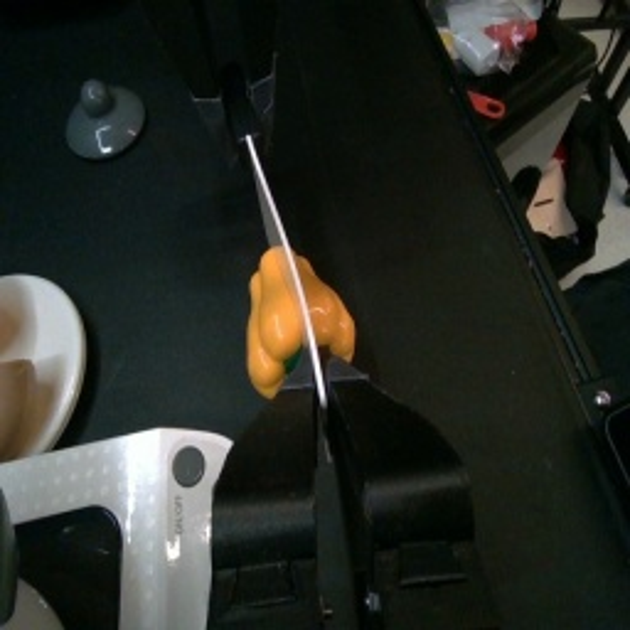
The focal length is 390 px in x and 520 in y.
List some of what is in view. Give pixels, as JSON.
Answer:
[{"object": "thin blade", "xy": [267, 210]}, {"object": "squash", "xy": [294, 333]}]

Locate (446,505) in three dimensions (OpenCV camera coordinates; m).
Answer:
(0.025, 0.027, 0.073)

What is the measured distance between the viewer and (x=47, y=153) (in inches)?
10.69

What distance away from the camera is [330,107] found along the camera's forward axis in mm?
291

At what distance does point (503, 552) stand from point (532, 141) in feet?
2.09

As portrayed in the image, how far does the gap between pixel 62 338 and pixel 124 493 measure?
0.09 m

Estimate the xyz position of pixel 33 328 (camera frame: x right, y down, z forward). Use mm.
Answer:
(-156, 5, 210)

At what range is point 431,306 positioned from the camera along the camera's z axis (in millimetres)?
232

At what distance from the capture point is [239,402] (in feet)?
0.68

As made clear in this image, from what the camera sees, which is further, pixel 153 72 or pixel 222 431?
pixel 153 72

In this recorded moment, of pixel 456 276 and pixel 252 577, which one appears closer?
pixel 252 577

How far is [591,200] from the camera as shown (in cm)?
99.1

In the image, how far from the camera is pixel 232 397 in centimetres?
21.0

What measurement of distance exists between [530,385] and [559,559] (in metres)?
0.07

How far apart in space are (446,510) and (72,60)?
14.62 inches

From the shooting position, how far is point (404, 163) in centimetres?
27.2

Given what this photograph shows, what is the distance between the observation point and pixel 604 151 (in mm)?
1049

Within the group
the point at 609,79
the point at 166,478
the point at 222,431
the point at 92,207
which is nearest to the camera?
the point at 166,478
